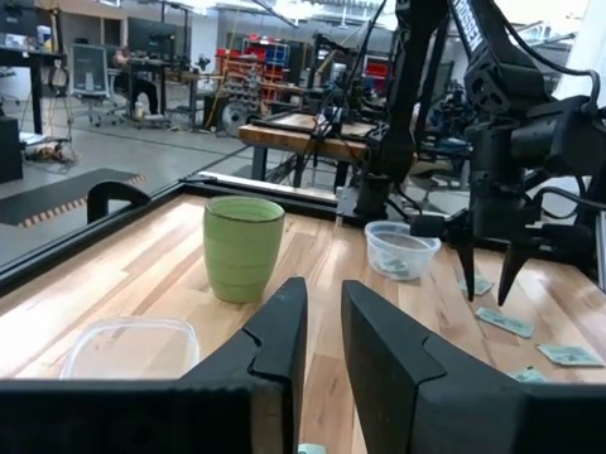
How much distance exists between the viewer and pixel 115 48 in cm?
472.2

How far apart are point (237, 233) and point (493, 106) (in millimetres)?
322

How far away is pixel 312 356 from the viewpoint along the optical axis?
1.356 feet

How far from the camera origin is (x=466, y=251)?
50.2cm

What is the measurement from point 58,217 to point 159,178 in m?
0.924

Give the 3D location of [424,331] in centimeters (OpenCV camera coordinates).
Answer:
(2.2, 1.9, 7.5)

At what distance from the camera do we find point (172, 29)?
4884 mm

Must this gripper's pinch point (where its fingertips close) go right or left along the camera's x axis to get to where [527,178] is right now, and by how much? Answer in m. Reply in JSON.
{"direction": "right", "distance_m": 0.236}

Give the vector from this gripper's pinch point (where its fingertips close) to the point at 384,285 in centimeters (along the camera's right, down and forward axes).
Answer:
(10.7, 6.3, 47.0)

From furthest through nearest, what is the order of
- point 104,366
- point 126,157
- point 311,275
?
point 126,157, point 311,275, point 104,366

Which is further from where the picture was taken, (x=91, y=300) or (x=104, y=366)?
(x=91, y=300)

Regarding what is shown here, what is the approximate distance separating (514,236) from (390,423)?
42.9 centimetres

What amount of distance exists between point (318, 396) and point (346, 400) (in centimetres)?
2.5

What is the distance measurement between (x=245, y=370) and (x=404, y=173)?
0.701m

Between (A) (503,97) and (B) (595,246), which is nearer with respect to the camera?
(A) (503,97)

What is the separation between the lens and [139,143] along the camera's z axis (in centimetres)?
467.8

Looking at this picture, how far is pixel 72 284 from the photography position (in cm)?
47.2

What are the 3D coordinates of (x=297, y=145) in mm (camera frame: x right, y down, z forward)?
(-23, -308, 1554)

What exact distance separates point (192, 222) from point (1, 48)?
373.8cm

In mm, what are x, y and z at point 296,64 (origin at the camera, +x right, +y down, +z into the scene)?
(-79, -1758, 4439)

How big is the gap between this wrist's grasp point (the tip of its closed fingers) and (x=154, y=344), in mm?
335

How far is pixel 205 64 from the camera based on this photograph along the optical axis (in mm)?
4948

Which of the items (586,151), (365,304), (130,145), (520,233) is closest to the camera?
(365,304)

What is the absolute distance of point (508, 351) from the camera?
467mm

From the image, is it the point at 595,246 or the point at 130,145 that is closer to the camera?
the point at 595,246

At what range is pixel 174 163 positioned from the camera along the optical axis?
4059mm

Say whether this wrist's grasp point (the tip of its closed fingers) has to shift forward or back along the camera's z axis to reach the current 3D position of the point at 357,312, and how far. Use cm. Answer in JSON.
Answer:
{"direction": "back", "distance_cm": 2.3}
